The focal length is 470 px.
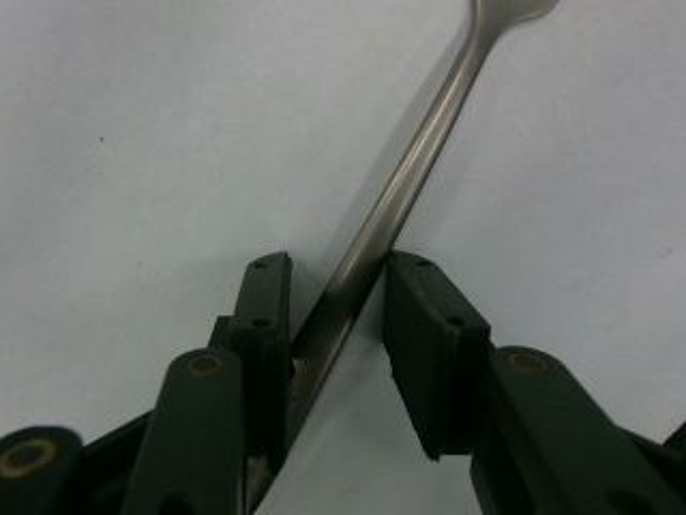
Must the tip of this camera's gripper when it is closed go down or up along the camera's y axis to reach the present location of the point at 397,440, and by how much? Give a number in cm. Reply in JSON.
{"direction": "down", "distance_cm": 3.8}

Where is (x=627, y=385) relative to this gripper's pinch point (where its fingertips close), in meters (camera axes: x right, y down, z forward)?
(0.071, 0.024, 0.007)

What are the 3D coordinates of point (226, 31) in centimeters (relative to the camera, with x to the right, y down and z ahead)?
(-2.5, -4.9, 9.8)

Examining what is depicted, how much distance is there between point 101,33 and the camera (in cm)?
9.6

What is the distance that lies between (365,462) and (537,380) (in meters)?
0.065

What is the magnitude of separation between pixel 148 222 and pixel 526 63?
0.091 meters

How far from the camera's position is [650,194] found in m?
0.114

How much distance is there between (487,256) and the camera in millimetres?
112

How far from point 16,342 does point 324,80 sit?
0.095 metres

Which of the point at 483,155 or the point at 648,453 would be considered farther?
the point at 483,155

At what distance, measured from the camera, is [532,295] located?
11.5cm

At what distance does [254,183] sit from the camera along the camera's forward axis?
10.4cm

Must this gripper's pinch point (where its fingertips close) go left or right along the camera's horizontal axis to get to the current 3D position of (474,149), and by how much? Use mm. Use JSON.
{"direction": "right", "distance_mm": 31}

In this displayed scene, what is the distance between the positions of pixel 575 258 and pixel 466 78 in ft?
0.162

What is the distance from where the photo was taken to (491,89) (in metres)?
0.106

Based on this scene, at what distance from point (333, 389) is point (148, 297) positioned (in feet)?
0.162

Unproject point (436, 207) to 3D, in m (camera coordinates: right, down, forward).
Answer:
(0.021, -0.012, 0.109)

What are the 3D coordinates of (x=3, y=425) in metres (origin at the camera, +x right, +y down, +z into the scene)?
(-0.084, 0.042, 0.106)

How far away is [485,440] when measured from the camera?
0.231ft

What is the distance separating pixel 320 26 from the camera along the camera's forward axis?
100mm

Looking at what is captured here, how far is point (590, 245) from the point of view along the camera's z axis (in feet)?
0.376

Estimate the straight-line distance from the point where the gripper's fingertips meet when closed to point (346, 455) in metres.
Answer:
0.042
